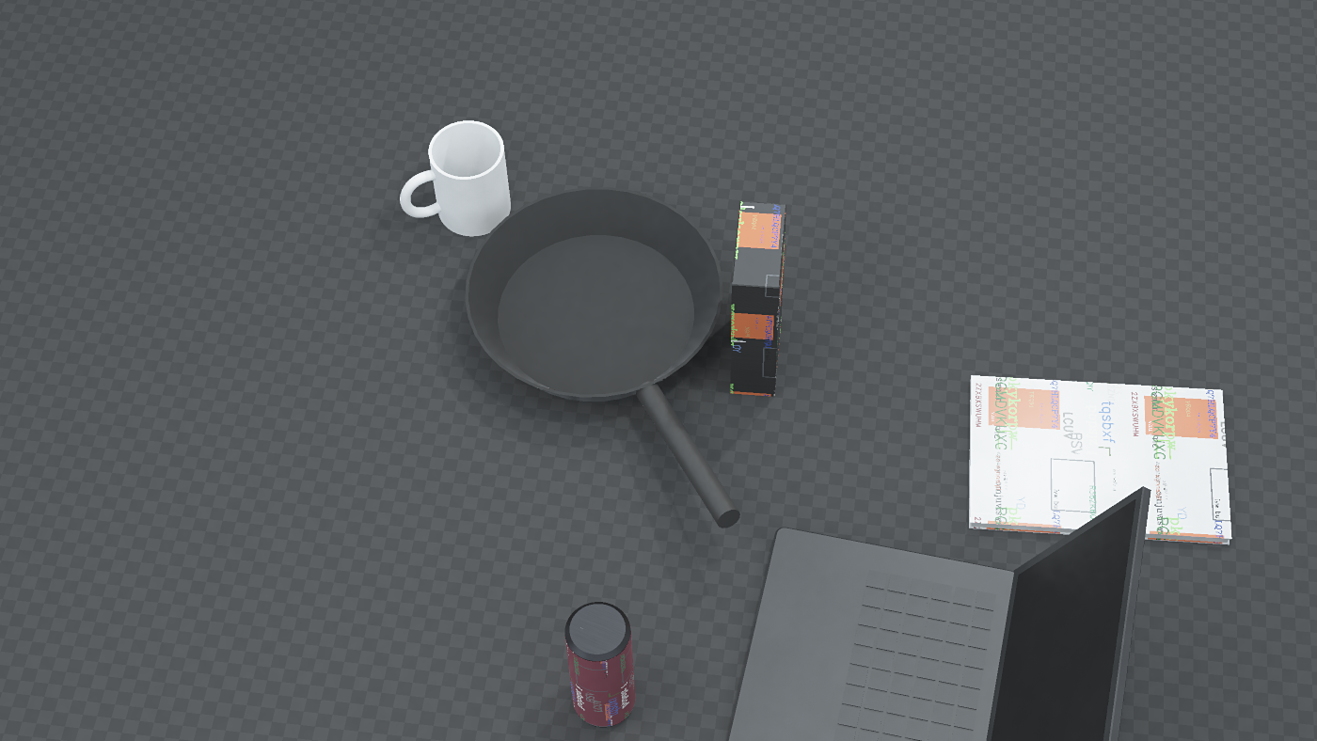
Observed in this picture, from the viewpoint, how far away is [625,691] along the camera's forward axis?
73.21 inches

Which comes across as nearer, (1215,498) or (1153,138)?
(1215,498)

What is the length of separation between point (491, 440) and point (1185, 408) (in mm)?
633

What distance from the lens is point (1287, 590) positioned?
1960 millimetres

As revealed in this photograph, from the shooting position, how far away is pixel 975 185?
2.210 m

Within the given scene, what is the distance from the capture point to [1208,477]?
6.599ft

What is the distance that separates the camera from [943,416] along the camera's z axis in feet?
6.775

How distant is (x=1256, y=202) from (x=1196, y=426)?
27.9 centimetres

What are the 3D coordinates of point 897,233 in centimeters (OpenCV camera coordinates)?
(23.1, -13.2, 218.0)

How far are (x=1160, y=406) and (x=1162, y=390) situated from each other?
0.018m

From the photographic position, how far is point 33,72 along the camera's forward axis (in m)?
2.315

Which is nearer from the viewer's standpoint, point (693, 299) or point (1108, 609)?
point (1108, 609)

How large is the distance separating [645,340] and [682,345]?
0.035m

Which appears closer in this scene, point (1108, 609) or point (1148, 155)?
point (1108, 609)

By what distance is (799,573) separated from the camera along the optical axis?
1.965 metres

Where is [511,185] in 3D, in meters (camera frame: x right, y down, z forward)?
(-0.145, -0.182, 2.222)

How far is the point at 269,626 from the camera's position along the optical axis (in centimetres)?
196.1
